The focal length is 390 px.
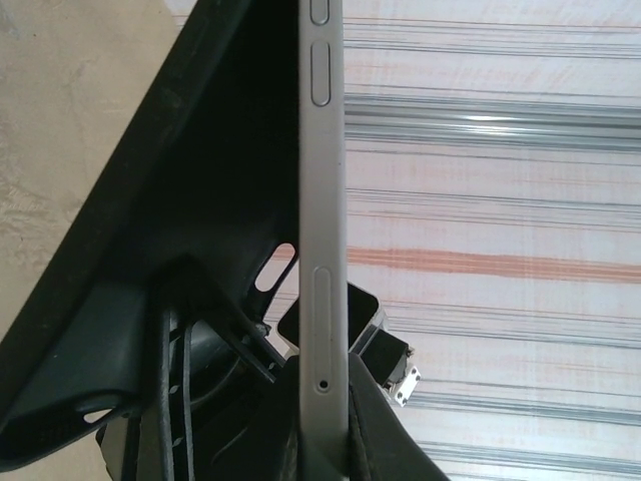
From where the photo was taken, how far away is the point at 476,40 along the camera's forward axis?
20.71 inches

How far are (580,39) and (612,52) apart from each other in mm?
60

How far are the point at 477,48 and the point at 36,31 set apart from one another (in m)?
0.514

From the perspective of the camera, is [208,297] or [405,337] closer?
[208,297]

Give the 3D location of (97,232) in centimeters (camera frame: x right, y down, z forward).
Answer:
(-4.4, -0.1, 7.8)

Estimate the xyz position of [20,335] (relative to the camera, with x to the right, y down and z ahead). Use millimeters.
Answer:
(-58, 19, 76)

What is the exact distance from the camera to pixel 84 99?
363mm

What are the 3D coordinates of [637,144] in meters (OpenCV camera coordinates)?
(0.566, -0.164, 0.681)

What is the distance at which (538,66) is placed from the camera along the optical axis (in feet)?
1.857

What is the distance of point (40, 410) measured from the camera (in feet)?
0.271

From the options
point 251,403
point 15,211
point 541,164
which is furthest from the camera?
point 541,164

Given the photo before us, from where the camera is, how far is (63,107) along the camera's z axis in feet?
1.108

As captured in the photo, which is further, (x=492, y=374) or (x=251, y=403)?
(x=492, y=374)

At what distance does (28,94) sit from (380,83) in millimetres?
491

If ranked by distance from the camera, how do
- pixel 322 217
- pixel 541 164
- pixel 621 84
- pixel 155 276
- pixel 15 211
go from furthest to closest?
pixel 541 164
pixel 621 84
pixel 15 211
pixel 155 276
pixel 322 217

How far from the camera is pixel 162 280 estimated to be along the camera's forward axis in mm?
105

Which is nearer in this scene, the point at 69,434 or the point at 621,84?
the point at 69,434

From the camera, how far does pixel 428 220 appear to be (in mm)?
679

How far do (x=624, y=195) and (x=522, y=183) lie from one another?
175 mm

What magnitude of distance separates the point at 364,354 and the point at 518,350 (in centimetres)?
55.7

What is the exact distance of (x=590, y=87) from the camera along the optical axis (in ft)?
1.974

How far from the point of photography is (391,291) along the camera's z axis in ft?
2.156

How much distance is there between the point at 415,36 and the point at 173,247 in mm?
538
